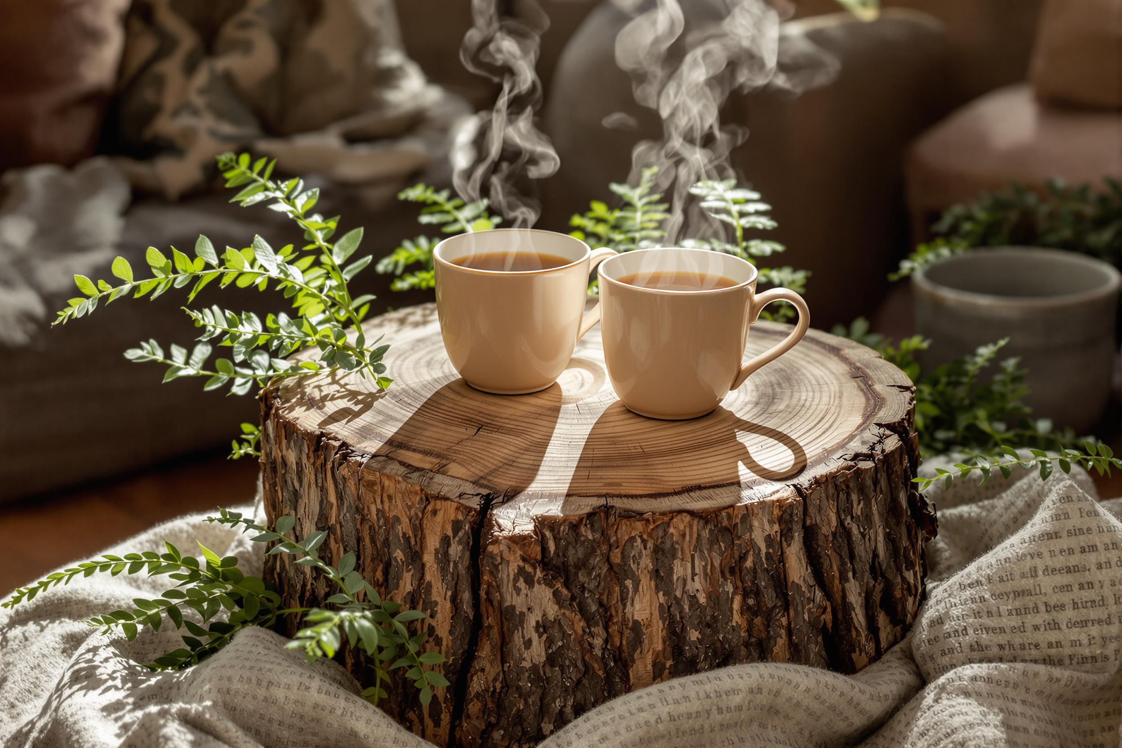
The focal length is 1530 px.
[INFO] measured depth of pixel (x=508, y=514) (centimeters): 76.3
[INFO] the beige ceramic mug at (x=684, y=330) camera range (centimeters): 80.5
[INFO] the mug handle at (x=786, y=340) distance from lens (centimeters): 84.3
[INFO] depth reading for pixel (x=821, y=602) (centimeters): 81.1
